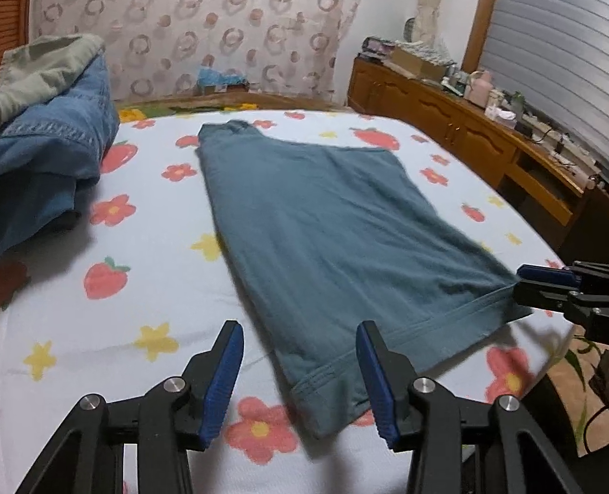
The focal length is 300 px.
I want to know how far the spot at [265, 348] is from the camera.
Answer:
6.1 inches
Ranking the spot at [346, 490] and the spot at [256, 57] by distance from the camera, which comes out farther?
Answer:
the spot at [256, 57]
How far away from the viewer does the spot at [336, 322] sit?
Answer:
6.5 inches
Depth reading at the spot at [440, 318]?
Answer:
7.0 inches
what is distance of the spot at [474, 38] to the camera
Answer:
53.3 inches
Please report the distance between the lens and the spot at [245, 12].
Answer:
57.7 inches
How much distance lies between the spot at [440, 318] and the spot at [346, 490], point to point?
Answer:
4.7 inches
